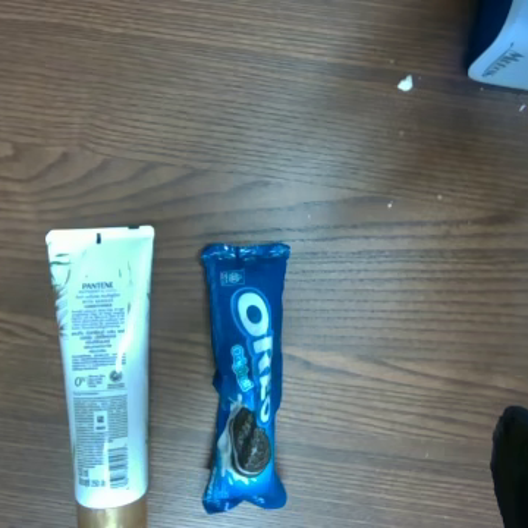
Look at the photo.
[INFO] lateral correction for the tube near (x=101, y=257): Left: 0.095 m.
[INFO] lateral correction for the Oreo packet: Right: 0.005 m.
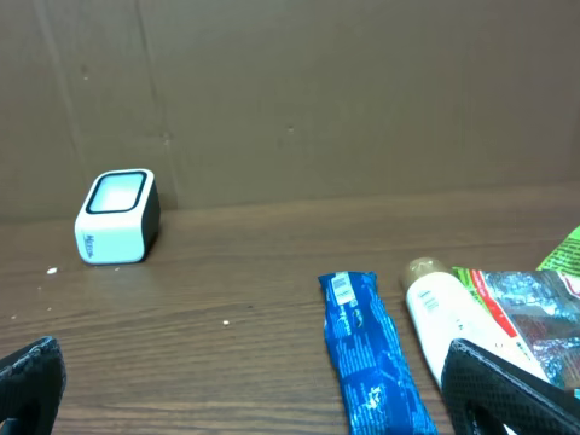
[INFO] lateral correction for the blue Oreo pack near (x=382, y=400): Right: 0.084 m.
